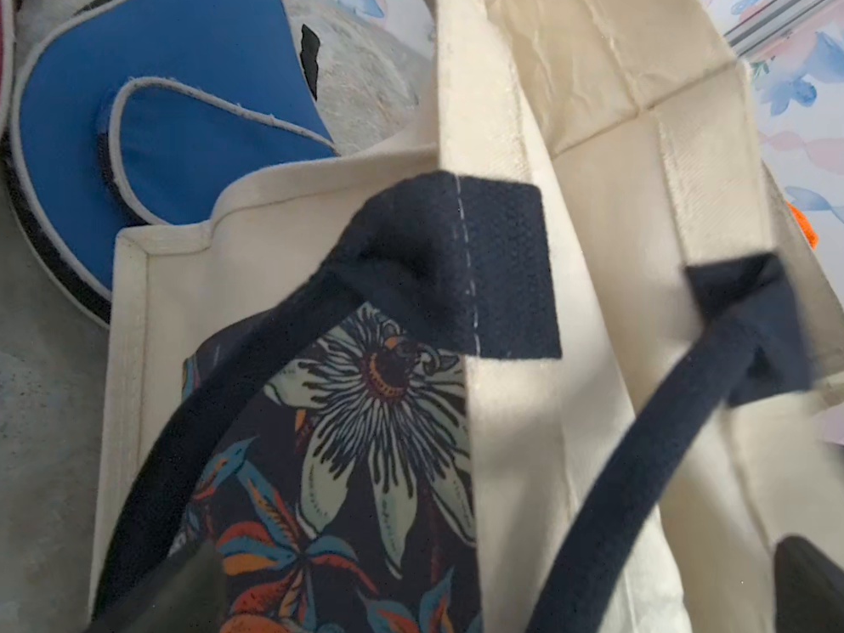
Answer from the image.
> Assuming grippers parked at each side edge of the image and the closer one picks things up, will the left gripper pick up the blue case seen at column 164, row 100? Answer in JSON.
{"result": "yes"}
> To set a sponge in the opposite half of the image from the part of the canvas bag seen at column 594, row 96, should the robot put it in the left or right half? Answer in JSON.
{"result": "left"}
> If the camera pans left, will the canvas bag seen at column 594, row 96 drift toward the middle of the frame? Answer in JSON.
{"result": "no"}
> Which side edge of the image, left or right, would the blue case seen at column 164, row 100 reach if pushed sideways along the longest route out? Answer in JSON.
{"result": "right"}
